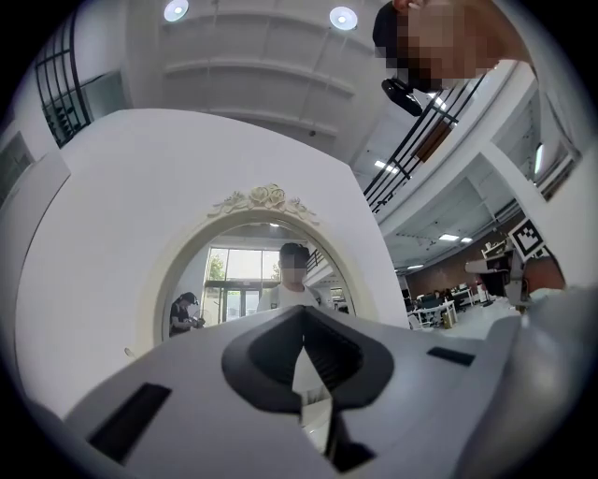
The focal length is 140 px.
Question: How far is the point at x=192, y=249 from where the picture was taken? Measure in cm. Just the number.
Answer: 28.9

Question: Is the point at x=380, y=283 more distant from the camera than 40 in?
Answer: No.

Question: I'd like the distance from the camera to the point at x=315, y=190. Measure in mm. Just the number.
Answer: 539

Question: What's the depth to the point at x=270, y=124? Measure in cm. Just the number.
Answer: 335.1

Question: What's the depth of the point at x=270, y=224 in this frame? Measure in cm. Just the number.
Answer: 39.8

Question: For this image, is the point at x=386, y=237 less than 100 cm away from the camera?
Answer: No.

